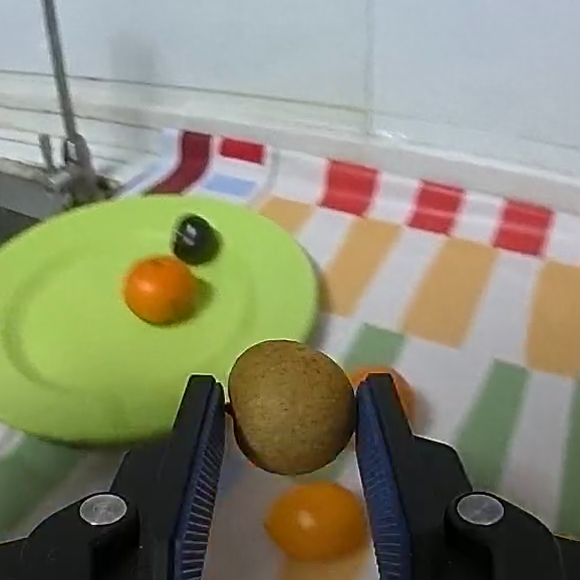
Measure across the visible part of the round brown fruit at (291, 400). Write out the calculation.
Actual size ≈ 2.6 cm
Endpoints: (291, 341), (291, 476)
Size in pixels = 476 - 341 = 135 px
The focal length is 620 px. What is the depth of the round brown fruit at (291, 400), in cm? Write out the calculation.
Depth = focal length · actual size / size in pixels = 620 · 2.6 / 135 = 11.9 cm
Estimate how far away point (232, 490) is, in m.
0.258
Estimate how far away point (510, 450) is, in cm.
26.9
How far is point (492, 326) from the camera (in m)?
0.345
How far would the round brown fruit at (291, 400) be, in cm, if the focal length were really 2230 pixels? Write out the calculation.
Depth = focal length · actual size / size in pixels = 2230 · 2.6 / 135 = 42.9 cm
